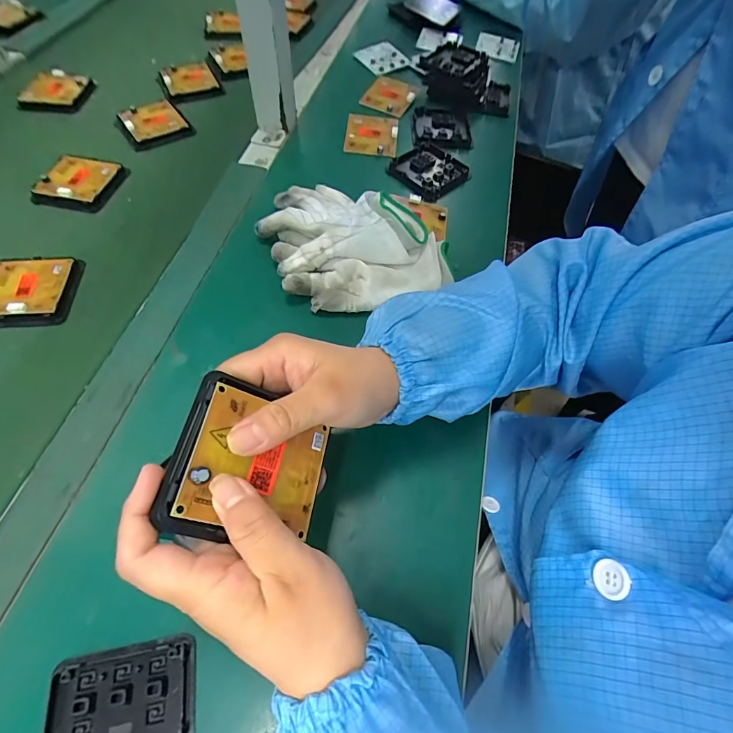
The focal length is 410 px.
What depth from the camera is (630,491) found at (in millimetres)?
236

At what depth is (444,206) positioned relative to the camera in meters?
0.483

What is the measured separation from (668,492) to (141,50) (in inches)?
36.35

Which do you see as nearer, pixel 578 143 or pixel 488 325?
pixel 488 325

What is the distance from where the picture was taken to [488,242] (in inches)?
20.14

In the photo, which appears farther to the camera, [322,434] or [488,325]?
[488,325]

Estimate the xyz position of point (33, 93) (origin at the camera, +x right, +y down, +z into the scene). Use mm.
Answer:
(-469, -384, 586)

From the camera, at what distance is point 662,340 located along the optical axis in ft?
0.886

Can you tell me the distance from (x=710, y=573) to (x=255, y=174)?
1.793ft

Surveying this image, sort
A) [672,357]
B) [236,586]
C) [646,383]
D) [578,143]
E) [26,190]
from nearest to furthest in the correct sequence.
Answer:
[236,586] < [672,357] < [646,383] < [26,190] < [578,143]

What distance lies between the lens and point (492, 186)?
0.519 metres

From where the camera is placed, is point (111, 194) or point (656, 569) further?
point (111, 194)

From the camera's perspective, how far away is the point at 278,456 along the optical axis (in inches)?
8.71

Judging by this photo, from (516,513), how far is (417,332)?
0.245 m

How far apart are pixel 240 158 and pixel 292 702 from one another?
554 millimetres

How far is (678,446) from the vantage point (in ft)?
0.745

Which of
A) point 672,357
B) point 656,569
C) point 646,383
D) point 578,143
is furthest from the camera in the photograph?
point 578,143

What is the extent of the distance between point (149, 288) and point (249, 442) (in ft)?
0.922

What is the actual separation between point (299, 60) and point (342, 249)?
52.8cm

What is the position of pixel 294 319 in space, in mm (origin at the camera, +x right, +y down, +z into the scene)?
(-70, -45, 398)

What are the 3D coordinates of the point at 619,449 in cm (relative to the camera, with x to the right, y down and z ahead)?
(15.8, 5.2, 25.3)

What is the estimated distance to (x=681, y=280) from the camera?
260 millimetres

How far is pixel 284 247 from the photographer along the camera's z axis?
41.3 centimetres
